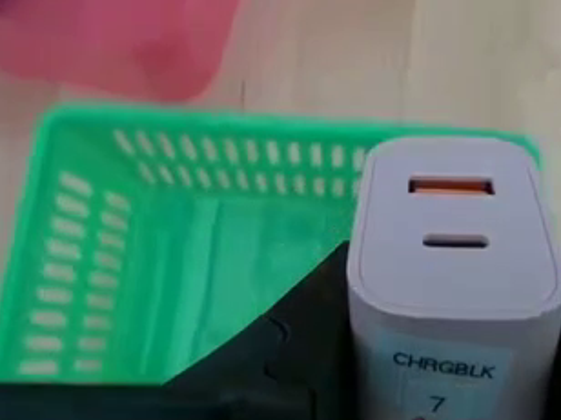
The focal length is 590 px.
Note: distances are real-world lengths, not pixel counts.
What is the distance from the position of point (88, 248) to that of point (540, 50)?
19.3 centimetres

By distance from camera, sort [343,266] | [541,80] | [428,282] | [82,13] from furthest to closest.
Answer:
[82,13], [541,80], [343,266], [428,282]

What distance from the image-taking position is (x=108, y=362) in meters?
0.22

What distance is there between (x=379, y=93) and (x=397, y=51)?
0.02 meters

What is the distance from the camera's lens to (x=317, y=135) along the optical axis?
0.18 meters

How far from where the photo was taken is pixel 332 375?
69 mm

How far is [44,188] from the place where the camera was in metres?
0.18

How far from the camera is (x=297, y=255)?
22.7 centimetres

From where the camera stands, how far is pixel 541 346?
0.07 m

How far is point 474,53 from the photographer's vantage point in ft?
0.78

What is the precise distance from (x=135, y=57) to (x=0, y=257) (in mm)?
92

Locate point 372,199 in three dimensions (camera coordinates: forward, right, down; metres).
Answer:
(0.083, 0.013, -0.002)

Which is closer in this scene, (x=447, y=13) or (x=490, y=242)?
(x=490, y=242)

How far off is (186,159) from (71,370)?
76 millimetres

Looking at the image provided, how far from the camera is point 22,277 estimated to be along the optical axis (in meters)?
0.18

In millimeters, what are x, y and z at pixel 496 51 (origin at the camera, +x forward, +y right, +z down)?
(237, 92, -67)

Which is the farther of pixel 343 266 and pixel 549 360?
pixel 343 266
